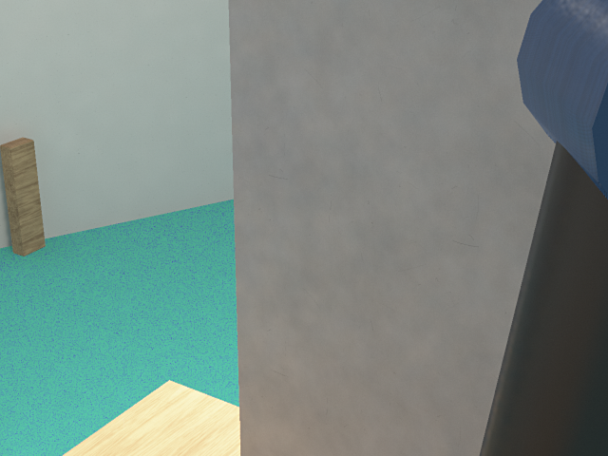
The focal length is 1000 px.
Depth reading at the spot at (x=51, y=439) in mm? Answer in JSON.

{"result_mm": 2738}

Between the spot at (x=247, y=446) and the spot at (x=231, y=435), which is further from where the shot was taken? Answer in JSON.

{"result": "spot at (x=231, y=435)"}

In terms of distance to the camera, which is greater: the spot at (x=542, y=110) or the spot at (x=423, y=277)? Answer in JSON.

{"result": "spot at (x=423, y=277)"}

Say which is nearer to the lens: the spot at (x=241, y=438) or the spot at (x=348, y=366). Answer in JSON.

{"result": "spot at (x=348, y=366)"}

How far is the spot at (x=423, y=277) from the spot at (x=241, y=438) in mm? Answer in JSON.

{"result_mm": 333}

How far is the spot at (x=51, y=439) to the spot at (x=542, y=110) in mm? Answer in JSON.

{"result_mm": 2514}

